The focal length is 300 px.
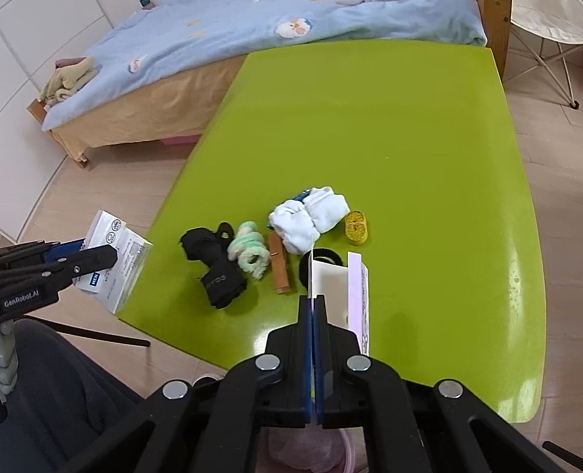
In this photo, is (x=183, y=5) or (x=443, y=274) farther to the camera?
(x=183, y=5)

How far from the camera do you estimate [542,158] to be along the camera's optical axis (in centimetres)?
64.0

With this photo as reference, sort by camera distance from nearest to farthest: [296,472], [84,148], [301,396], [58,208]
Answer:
[301,396], [296,472], [84,148], [58,208]

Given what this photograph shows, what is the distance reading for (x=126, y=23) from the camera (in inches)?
49.53

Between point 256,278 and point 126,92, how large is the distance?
881 mm

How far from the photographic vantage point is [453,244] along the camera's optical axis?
9.33 inches

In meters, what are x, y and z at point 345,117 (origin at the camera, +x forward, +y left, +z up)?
(0.358, -0.069, 0.156)

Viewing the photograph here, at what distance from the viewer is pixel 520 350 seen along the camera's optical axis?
0.571 ft

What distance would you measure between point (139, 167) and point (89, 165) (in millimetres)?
560

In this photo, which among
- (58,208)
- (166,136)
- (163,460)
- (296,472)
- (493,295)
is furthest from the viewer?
(58,208)

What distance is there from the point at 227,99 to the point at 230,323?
0.397 m

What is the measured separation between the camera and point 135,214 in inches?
39.64

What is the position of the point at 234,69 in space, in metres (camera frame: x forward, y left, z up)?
(0.631, 0.144, 0.407)

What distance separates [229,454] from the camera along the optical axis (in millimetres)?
48

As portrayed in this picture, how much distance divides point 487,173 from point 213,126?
394 mm

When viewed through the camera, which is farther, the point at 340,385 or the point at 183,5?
the point at 183,5

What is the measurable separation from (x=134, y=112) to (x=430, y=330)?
1056 mm

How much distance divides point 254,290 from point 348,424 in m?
0.207

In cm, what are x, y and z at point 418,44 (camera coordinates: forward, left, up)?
(41.8, -22.6, 35.1)

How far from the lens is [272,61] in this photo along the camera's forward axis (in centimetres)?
50.4

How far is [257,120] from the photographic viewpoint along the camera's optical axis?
1.329 ft

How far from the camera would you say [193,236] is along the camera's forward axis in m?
0.264

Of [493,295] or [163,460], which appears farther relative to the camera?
[493,295]
